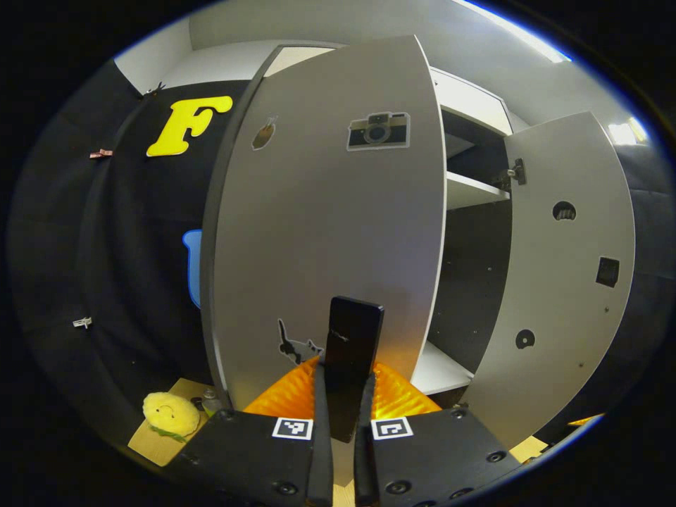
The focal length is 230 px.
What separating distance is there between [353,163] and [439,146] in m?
0.06

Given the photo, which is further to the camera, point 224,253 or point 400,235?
point 224,253

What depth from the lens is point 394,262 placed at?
0.13 metres

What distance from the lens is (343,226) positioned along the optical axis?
14.6cm

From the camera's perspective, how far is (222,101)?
50.8cm

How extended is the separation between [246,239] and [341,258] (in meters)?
0.09

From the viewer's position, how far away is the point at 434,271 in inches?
4.81

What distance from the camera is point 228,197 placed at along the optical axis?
0.19 metres

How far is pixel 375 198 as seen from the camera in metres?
0.14

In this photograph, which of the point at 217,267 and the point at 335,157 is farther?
the point at 217,267

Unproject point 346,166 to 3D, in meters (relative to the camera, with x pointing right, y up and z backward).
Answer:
(0.006, 0.069, -0.146)

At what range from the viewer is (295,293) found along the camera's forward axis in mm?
161

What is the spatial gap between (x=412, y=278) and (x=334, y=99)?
0.576ft

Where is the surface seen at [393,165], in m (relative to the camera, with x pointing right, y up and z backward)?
(0.036, 0.065, -0.133)

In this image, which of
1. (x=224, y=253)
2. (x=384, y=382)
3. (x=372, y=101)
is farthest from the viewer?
(x=224, y=253)

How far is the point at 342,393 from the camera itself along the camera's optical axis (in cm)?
11.5

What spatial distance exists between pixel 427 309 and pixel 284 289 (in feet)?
0.34

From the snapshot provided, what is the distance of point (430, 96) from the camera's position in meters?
0.12

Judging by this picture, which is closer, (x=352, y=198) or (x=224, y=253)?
(x=352, y=198)

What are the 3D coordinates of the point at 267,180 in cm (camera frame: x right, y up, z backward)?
(-5.8, 6.9, -17.2)

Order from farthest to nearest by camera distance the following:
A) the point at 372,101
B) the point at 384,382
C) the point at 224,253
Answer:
the point at 224,253
the point at 372,101
the point at 384,382

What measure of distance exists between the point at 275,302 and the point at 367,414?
0.12 metres

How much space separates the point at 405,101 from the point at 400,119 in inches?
0.92
